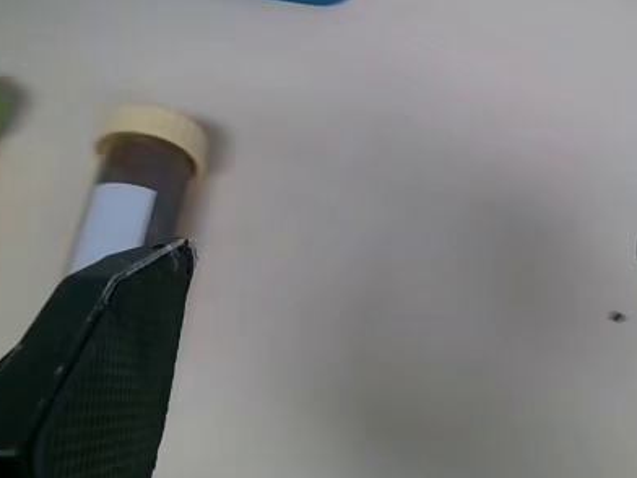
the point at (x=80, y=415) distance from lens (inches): 2.6
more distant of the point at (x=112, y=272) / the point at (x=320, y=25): point at (x=320, y=25)
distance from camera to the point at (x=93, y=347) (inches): 2.7
